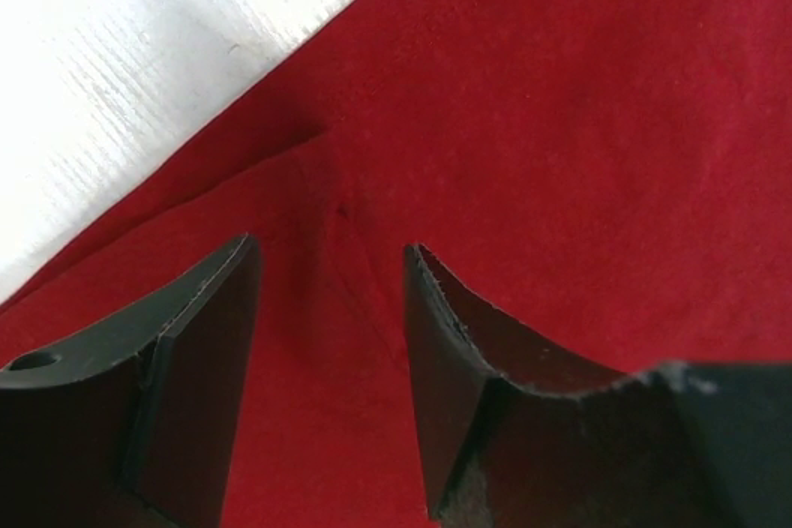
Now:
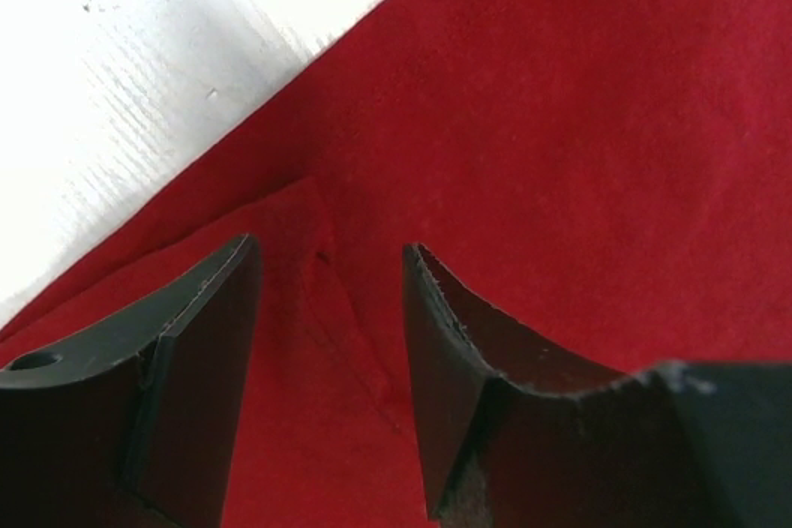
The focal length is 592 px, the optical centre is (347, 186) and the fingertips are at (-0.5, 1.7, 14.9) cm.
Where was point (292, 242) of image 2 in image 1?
[313, 194]
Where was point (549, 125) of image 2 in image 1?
[561, 83]
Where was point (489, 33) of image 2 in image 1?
out of view
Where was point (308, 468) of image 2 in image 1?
[324, 423]
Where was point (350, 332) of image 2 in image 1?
[369, 287]
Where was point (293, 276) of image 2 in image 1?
[313, 229]
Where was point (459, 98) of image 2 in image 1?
[475, 55]
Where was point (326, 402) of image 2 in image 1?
[343, 356]
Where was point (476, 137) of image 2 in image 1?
[491, 94]
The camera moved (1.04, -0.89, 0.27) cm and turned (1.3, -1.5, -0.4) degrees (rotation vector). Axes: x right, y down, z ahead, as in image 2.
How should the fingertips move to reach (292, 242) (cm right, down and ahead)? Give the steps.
Match in image 1: (313, 194)
Lens distortion: small
Corrected for the turn = (313, 194) rotated by (-1.3, 1.5, 0.4) degrees = (328, 207)
Parallax in x = 328 − 292 = 36 px
Pixels from centre = 328 − 347 = -19 px
Depth = (focal length × move right − pixels from centre × move ahead) ÷ parallax = (592 × 1.04 − (-19) × 0.27) ÷ 36 = (615.68 − (-5.13)) ÷ 36 = 620.81 ÷ 36 = 17.2 cm
Right of the camera = (x − centre x) × depth ÷ focal length = (292 − 347) × 17.2 ÷ 592 = -1.6 cm
Down from the camera = (y − centre y) × depth ÷ focal length = (242 − 186) × 17.2 ÷ 592 = 1.6 cm
Offset = (right, down, depth) − fingertips = (-1.6, 1.6, 17.2) − (-0.5, 1.7, 14.9) = (-1.1, -0.1, 2.3) cm
Would closing now pinch that exact spot? maybe
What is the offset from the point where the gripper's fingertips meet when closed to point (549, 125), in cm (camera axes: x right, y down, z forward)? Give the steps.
Match in image 1: (561, 83)
Lens distortion: small
Corrected for the turn = (561, 83) rotated by (-1.3, 1.5, 0.4) degrees = (579, 97)
Parallax in x = 579 − 549 = 30 px
Pixels from centre = 579 − 347 = 232 px
Depth = (focal length × move right − pixels from centre × move ahead) ÷ parallax = (592 × 1.04 − 232 × 0.27) ÷ 30 = (615.68 − 62.64) ÷ 30 = 553.04 ÷ 30 = 18.4 cm
Right of the camera = (x − centre x) × depth ÷ focal length = (549 − 347) × 18.4 ÷ 592 = 6.3 cm
Down from the camera = (y − centre y) × depth ÷ focal length = (125 − 186) × 18.4 ÷ 592 = -1.9 cm
Offset = (right, down, depth) − fingertips = (6.3, -1.9, 18.4) − (-0.5, 1.7, 14.9) = (6.8, -3.6, 3.5) cm
Would closing now pinch that exact spot? no
